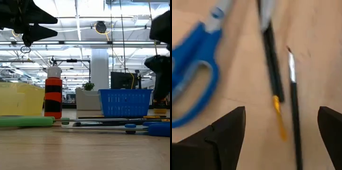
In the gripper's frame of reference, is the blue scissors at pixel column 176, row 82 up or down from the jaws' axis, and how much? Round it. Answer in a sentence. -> Shift 1 cm up to line up.
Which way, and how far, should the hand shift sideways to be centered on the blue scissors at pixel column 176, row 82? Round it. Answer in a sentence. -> I'd say 9 cm to the left.
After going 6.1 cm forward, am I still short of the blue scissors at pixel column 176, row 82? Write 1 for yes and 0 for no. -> 0
